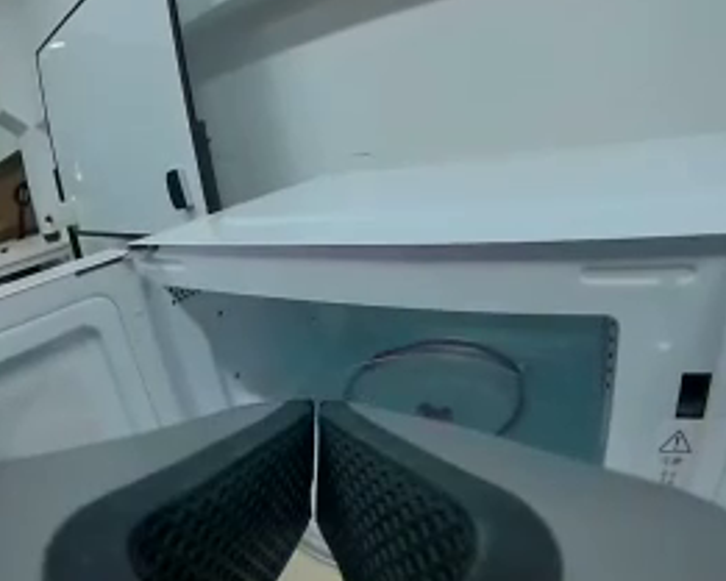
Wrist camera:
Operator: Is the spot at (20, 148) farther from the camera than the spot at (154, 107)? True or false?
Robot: true
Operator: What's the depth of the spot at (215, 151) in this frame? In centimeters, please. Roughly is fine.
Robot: 140 centimeters
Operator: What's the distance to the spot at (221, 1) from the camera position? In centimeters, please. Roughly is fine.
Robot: 95 centimeters
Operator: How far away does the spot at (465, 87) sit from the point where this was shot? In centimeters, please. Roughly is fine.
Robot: 86 centimeters
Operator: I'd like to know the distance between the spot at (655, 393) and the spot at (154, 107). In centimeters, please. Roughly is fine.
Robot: 128 centimeters
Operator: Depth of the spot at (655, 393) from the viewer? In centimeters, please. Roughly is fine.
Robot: 16 centimeters
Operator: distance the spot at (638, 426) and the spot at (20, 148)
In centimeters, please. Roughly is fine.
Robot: 349 centimeters
